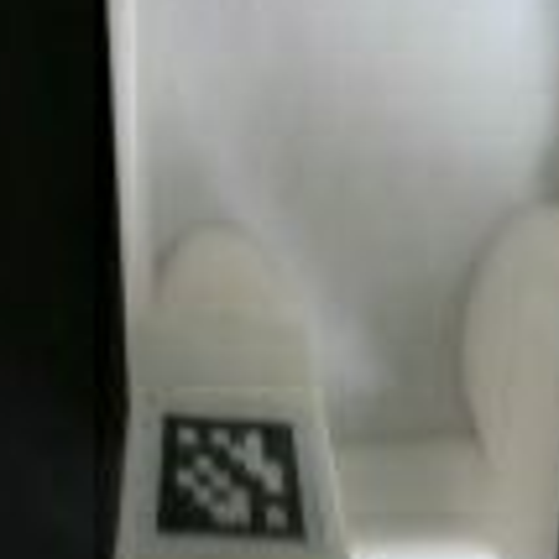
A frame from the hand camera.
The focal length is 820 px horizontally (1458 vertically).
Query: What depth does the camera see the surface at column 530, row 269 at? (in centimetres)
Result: I'd say 16.4 centimetres.
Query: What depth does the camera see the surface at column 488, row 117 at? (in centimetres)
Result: That's 17.2 centimetres.
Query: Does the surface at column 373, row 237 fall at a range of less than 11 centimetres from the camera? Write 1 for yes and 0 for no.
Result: 0
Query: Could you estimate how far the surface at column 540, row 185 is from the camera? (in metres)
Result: Maybe 0.175 metres.
